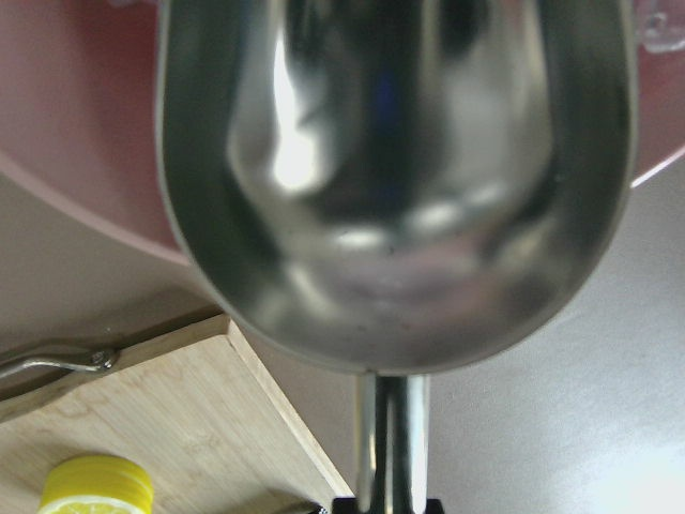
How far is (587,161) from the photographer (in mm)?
125

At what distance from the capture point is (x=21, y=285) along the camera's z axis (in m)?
0.23

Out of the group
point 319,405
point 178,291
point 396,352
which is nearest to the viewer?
point 396,352

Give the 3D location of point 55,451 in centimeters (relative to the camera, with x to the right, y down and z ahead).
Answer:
(-15.7, 10.6, 26.8)

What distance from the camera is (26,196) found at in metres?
0.20

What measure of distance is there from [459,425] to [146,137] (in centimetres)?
28.8

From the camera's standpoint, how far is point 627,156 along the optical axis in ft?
0.41

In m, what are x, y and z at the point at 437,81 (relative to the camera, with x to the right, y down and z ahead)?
(0.023, -0.043, 0.122)

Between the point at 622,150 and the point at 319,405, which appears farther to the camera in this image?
the point at 319,405

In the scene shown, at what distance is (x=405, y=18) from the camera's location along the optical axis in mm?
120

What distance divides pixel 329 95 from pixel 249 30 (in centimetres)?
2.4

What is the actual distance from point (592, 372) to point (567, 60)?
26.2 centimetres

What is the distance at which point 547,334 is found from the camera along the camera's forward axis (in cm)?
29.6

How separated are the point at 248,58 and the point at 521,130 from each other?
0.228ft

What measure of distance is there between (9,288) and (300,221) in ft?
0.58

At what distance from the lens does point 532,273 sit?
12.6cm

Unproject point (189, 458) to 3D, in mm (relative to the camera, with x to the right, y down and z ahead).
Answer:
(-90, 119, 289)

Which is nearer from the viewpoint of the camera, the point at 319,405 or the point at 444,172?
the point at 444,172

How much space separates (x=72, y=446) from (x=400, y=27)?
27.0cm

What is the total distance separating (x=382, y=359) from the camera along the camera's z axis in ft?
0.36

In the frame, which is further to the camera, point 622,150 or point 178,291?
point 178,291

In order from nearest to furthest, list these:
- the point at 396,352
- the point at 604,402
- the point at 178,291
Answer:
the point at 396,352
the point at 178,291
the point at 604,402

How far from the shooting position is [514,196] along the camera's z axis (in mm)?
126
